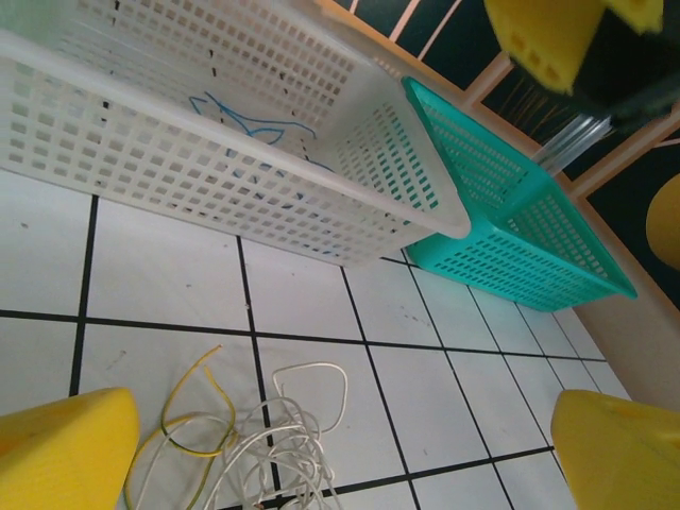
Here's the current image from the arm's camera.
If the image centre were the origin and the x-axis pointed right, would the white basket near x=109, y=82's x value be positive or negative?
Answer:
negative
Is the white basket near x=109, y=82's pixel x-coordinate greater than half the image width?
Answer:
no
Moving the teal basket near x=529, y=250 the least distance sideways to touch a side border, which border, left or right, would it touch?
Answer:
right
